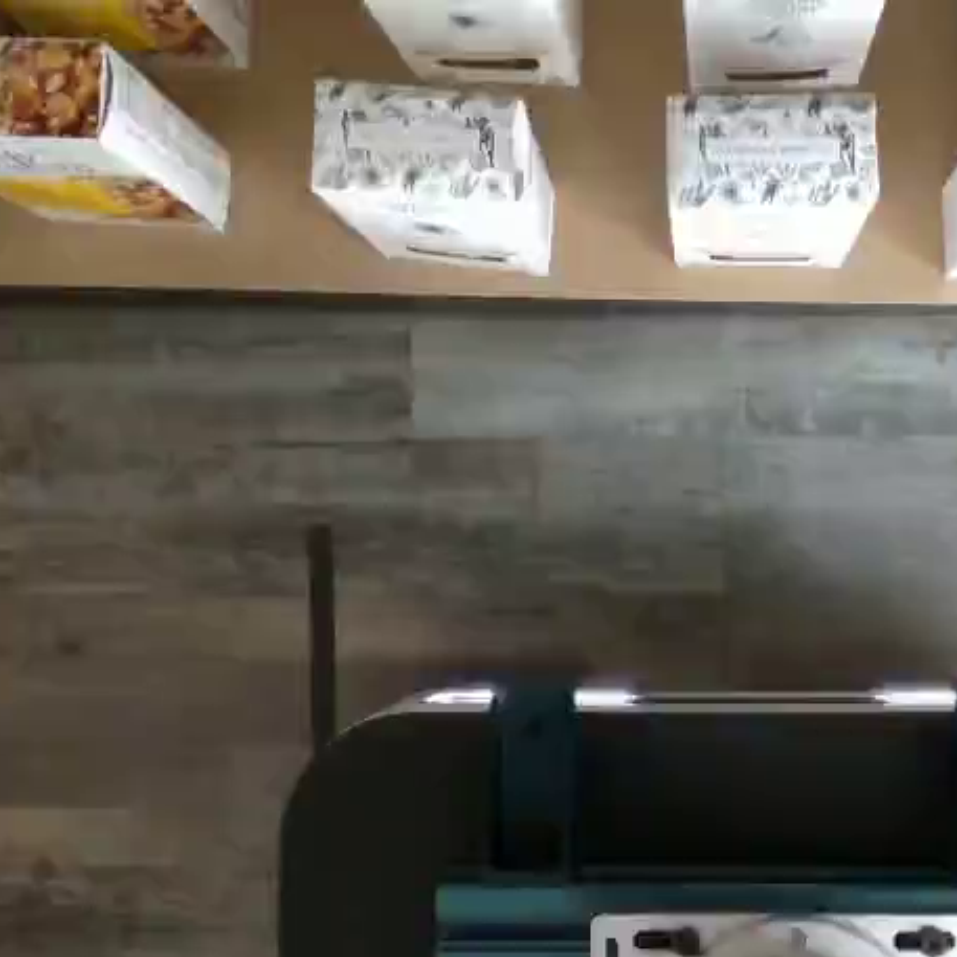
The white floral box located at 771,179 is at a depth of 739 mm.
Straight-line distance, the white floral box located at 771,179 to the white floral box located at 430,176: 200 mm.
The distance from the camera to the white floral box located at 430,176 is 743 mm.
